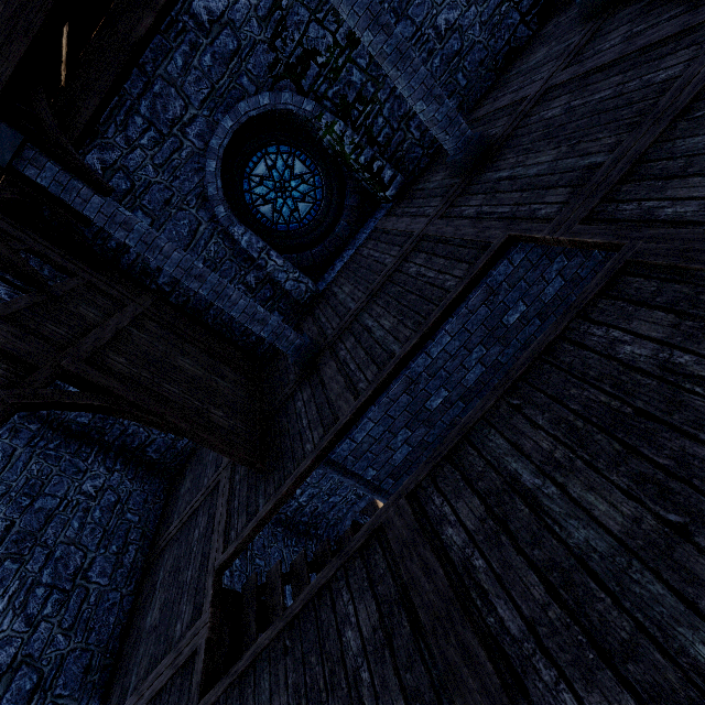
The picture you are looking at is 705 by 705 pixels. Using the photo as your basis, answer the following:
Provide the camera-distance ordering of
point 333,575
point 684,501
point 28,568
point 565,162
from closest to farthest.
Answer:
point 684,501 → point 333,575 → point 565,162 → point 28,568

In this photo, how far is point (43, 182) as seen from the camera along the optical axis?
4.84 meters

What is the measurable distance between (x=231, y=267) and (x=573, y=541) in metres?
8.23

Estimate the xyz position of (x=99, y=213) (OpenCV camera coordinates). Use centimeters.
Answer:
(-367, -202, 512)

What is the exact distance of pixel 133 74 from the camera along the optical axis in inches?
266

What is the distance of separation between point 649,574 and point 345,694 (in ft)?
7.25

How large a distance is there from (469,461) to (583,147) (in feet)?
13.0

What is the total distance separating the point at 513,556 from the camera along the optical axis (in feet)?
7.33

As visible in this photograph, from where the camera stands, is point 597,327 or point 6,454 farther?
point 6,454

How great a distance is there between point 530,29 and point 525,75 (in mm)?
2483

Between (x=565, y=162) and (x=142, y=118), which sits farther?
(x=142, y=118)

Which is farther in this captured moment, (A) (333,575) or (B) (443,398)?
(B) (443,398)

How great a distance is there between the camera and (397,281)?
19.7 feet

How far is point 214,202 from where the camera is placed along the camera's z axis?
25.5 ft

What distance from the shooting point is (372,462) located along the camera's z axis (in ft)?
16.1

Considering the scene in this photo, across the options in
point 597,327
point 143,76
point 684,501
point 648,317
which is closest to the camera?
point 684,501

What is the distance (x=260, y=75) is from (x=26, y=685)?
1100 centimetres

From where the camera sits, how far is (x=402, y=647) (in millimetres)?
2438

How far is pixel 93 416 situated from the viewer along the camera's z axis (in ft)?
29.1

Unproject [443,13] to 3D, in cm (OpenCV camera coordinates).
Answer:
(197, -733, 763)

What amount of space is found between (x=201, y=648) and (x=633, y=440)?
5030mm

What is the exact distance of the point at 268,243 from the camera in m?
9.39

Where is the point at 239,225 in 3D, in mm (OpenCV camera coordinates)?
(-2585, -2913, 8070)
